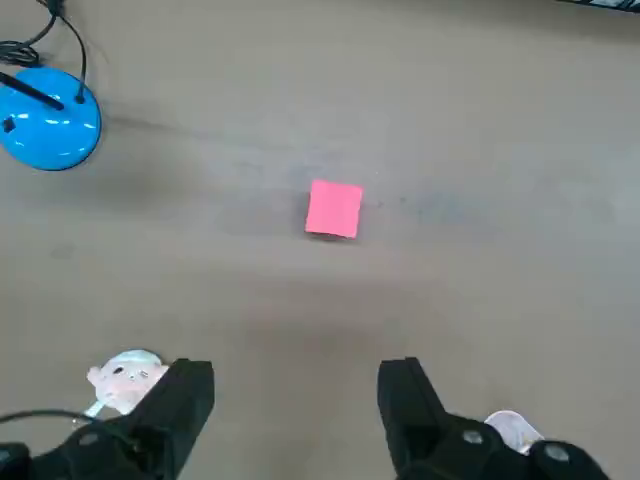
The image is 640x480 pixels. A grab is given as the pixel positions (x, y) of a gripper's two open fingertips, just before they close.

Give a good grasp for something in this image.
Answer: [[300, 204], [363, 214]]

